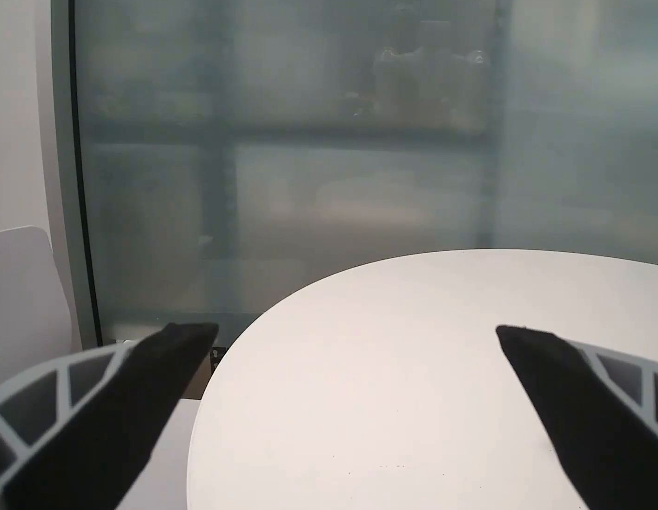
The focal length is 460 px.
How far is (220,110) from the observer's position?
0.924 m

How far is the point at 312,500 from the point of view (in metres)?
0.328

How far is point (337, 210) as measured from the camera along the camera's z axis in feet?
3.178

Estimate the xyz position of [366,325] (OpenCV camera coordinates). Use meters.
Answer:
(0.048, 0.091, 0.585)

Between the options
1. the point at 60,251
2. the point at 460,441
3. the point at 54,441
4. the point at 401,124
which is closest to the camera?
the point at 54,441

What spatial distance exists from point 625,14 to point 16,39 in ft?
4.106

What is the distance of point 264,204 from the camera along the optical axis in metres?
0.979

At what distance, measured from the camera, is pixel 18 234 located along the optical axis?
803 millimetres

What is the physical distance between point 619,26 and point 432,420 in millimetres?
869

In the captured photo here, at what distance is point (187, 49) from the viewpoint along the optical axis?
0.889m

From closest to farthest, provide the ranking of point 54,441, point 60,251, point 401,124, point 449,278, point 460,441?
point 54,441, point 460,441, point 449,278, point 401,124, point 60,251

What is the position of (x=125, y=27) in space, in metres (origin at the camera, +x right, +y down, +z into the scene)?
(-0.430, -0.469, 0.884)

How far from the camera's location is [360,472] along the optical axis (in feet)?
1.164

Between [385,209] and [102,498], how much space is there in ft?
2.979

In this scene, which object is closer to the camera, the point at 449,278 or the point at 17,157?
the point at 449,278

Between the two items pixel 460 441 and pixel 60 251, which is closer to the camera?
pixel 460 441

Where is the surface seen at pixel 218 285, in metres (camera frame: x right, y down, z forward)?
(-0.253, 0.071, 1.049)

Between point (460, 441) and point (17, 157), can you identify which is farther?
point (17, 157)

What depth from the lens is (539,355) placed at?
0.088m

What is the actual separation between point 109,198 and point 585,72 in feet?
3.475

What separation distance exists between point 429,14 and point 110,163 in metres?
0.750

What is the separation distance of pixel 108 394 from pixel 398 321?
0.538 m

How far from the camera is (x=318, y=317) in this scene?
0.605m
